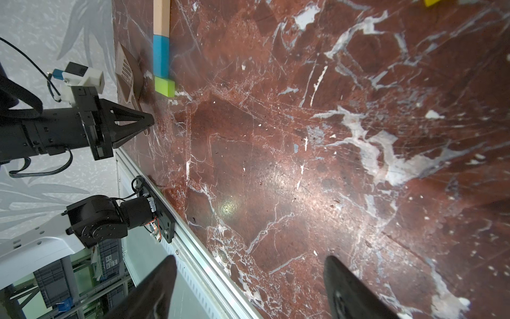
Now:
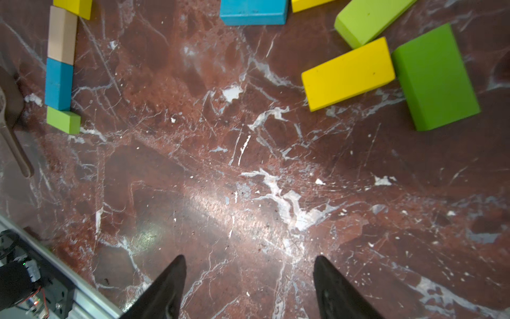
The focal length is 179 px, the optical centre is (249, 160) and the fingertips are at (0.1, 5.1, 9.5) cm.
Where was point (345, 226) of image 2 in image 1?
[478, 182]
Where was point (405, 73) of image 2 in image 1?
out of view
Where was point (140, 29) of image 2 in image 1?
out of view
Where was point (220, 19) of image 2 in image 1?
out of view
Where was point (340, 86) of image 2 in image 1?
out of view
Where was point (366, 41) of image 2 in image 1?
out of view
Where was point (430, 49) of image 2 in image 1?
out of view
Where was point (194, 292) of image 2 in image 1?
[260, 241]
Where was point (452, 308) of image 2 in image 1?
out of view
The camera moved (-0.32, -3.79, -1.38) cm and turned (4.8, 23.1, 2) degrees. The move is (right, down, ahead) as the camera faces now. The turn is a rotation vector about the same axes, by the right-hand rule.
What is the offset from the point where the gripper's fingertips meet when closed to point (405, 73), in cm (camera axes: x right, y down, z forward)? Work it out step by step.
Same point in image 1: out of view, so can't triangulate
Estimated depth ≈ 13.0 cm
Right of the camera ≈ 11.4 cm
Down from the camera ≈ -5.9 cm
Offset = (right, down, depth) - fingertips = (11.4, -5.9, 13.0) - (0.1, 5.1, 9.5) = (11.3, -11.0, 3.5) cm
Between the fingers? no
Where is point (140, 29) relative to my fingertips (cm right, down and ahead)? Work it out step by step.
Same point in image 1: out of view, so can't triangulate
Estimated depth ≈ 21.0 cm
Right of the camera ≈ -12.7 cm
Down from the camera ≈ -14.4 cm
Offset = (right, down, depth) - fingertips = (-12.7, -14.4, 21.0) - (0.1, 5.1, 9.5) = (-12.8, -19.5, 11.5) cm
Between the fingers? no
